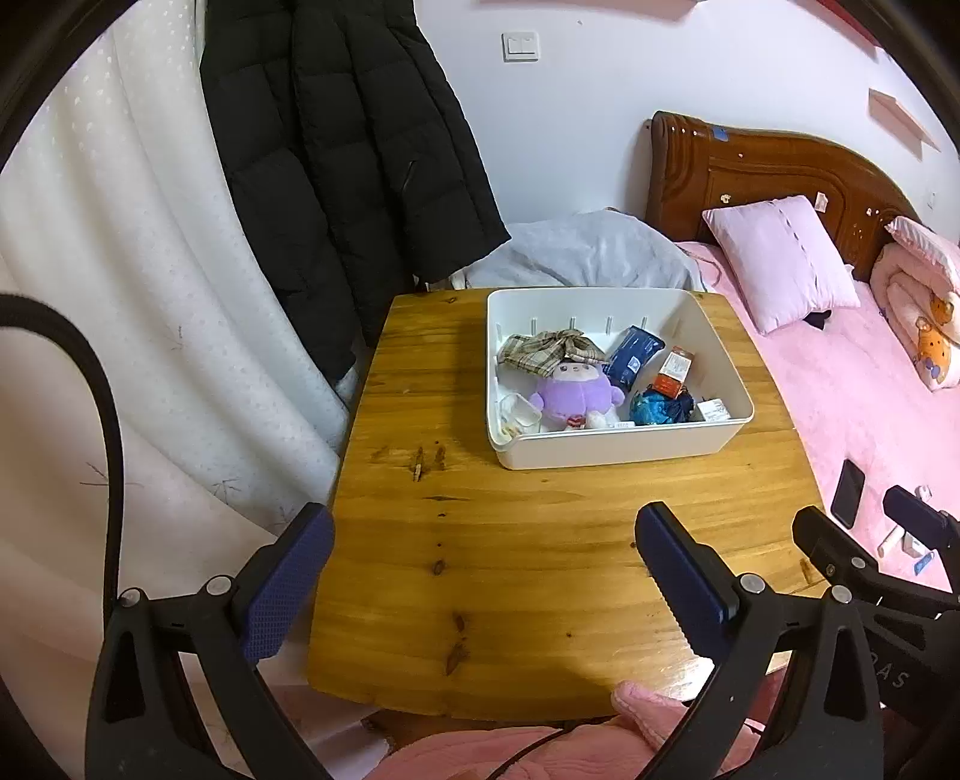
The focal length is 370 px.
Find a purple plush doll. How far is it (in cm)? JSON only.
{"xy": [578, 393], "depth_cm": 40.4}
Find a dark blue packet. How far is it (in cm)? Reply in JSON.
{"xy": [638, 345], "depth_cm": 47.4}
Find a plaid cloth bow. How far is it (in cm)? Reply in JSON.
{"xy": [538, 353], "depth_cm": 43.7}
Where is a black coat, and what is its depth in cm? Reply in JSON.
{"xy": [354, 171], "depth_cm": 43.7}
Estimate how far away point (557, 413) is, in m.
0.411
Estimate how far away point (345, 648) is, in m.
0.304
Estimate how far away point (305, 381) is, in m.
0.504
